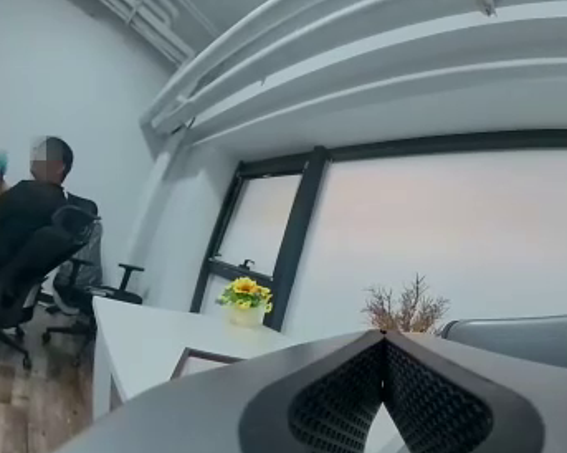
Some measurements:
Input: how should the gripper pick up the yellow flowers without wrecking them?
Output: Grip the pot gently around its sides and keep it upright, staying clear of the petals.
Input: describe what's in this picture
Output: A tilted view of an office with a white desk, potted yellow flowers, dark-framed windows, pipes overhead and a person seated in an office chair at the left, with the black gripper in the foreground.
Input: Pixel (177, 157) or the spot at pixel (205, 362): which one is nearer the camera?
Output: The spot at pixel (205, 362) is nearer the lens.
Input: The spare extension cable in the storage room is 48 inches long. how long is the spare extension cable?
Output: The spare extension cable is 48 inches long.
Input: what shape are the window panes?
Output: Four-sided, roughly rectangular
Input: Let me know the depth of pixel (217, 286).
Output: Around 202.8 cm.
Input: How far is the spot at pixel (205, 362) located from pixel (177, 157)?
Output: That's roughly 269.1 cm.
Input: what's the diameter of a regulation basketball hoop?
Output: A regulation basketball hoop is 18 inches (about 46 cm) across on the inside.
